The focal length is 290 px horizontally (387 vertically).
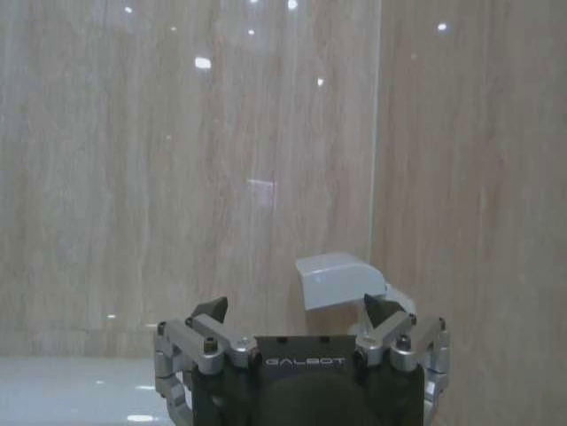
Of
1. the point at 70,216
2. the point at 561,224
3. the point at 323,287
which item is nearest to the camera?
the point at 561,224

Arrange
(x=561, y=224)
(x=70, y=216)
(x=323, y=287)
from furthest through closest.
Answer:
(x=70, y=216)
(x=323, y=287)
(x=561, y=224)

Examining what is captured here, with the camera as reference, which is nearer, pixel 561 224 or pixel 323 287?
pixel 561 224

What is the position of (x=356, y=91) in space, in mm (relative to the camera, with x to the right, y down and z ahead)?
(114, -153, 457)

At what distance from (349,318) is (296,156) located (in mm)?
198

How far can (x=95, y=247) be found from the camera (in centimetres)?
40.1

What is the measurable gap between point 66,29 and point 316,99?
392 millimetres

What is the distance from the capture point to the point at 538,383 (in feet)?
0.679

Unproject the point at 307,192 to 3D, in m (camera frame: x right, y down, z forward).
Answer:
(0.034, -0.031, 0.433)

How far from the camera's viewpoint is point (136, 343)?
397 millimetres

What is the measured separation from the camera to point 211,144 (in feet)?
1.411

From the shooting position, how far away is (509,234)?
235 millimetres

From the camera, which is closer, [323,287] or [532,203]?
[532,203]

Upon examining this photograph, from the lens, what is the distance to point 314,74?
45.4 cm

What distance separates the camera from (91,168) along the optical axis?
412 mm

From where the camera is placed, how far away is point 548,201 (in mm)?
205

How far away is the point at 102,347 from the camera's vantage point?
1.277 feet

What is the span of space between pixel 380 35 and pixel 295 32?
0.142 m

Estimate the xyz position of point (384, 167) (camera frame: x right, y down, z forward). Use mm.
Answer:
(156, -61, 447)

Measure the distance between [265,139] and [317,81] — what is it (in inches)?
4.40

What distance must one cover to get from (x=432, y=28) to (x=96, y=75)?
1.569 ft

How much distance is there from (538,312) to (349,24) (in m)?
0.400

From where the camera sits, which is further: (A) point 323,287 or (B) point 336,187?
(B) point 336,187
